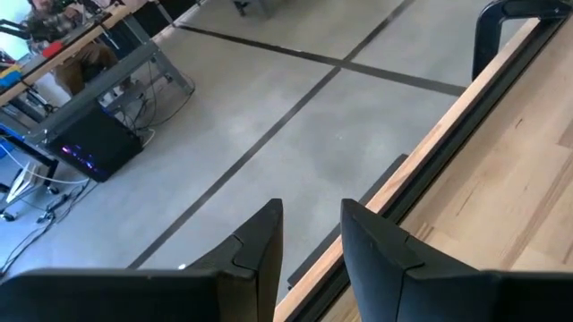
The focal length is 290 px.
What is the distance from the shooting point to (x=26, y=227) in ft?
8.082

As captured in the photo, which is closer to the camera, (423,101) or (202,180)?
(423,101)

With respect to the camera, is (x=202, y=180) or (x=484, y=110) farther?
(x=202, y=180)

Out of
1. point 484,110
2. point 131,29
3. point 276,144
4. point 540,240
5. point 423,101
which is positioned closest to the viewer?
point 540,240

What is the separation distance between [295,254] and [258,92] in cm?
139.4

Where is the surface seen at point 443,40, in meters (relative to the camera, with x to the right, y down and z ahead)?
(0.958, -0.758, 1.772)

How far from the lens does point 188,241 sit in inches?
64.05

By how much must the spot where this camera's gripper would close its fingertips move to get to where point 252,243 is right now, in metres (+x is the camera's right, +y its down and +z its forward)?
(-0.019, 0.000, -0.041)

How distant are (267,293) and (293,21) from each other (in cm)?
309.3

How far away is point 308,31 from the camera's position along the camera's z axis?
255.6 cm

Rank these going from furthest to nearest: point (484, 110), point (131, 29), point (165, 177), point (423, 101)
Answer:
point (131, 29) → point (165, 177) → point (423, 101) → point (484, 110)

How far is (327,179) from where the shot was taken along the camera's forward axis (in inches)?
58.72

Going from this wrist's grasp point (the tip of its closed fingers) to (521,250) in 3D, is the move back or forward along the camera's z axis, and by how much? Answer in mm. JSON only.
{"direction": "forward", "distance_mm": 141}

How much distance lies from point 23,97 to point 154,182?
166.2cm

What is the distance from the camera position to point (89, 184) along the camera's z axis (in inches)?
98.29

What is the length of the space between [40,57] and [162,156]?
1.140 meters

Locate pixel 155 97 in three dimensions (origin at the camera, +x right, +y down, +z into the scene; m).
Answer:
(-1.405, -0.703, 3.047)

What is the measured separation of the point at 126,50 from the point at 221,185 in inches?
67.58

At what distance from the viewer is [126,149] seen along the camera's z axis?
7.991ft

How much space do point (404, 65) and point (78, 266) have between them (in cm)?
246.6

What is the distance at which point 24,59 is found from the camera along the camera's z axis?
7.327ft

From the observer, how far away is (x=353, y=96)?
1.794 m

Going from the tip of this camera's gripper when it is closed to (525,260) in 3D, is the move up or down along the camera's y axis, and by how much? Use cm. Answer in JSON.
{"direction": "down", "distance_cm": 6.4}

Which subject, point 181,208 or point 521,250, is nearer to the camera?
point 521,250

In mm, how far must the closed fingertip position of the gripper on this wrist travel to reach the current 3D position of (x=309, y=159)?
1519

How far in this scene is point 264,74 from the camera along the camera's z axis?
7.885ft

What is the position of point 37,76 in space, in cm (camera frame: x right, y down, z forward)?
(-182.4, -63.3, 208.1)
